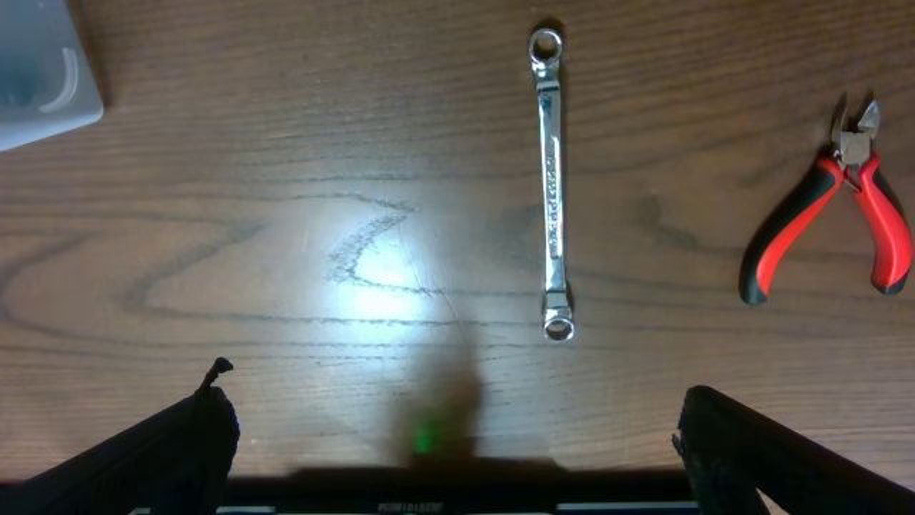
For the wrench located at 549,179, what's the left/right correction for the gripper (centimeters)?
4.8cm right or so.
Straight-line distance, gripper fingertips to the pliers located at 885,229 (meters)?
About 0.260m from the pliers located at 885,229.
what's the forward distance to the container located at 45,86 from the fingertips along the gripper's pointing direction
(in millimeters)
Something like 171mm.
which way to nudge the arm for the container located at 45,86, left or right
Left, judging by the image.
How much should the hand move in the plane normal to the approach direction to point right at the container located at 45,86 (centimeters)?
It's 20.5cm left and 5.2cm up.
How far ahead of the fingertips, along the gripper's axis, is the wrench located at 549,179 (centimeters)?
Approximately 15.9cm.
